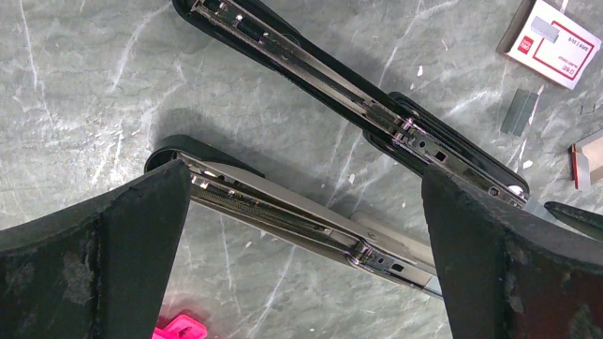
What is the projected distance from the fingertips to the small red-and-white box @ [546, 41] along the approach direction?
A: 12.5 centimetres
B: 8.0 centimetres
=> A
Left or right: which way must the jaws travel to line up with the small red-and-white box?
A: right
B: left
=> A
